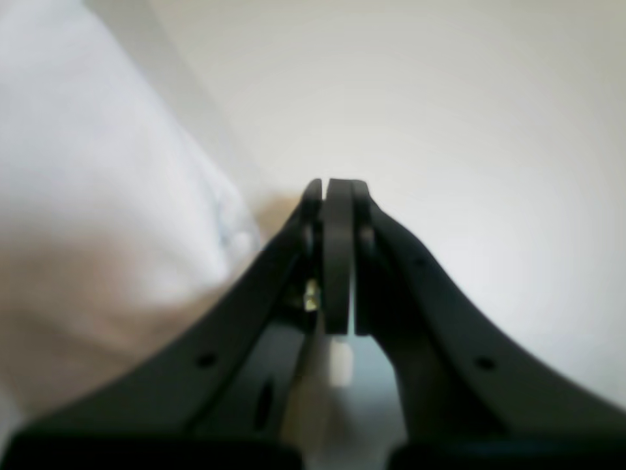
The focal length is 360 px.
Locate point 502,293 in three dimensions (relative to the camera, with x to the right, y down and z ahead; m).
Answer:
(0.071, 0.022, 0.129)

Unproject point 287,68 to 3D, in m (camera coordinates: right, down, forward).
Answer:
(-0.010, -0.063, 0.138)

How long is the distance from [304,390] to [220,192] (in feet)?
0.25

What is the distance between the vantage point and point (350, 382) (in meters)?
0.13

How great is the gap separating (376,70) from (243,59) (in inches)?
2.00

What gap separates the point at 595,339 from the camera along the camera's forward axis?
0.418ft

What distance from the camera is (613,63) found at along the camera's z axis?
0.14 meters

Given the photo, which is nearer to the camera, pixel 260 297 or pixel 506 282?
pixel 260 297

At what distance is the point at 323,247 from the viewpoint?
0.09 m

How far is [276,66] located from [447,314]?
11.5cm

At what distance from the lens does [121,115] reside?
0.444ft

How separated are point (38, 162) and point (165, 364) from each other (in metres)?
0.12

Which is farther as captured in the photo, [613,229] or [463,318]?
[613,229]

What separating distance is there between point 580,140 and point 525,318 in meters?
0.07

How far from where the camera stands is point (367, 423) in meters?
0.13

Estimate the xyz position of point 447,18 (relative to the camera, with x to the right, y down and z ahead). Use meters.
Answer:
(0.054, -0.087, 0.139)

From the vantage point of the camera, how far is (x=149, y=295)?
0.416 feet

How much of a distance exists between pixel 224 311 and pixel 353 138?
8.9 cm

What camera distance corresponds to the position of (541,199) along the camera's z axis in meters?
0.13

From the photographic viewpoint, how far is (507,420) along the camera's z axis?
0.04m
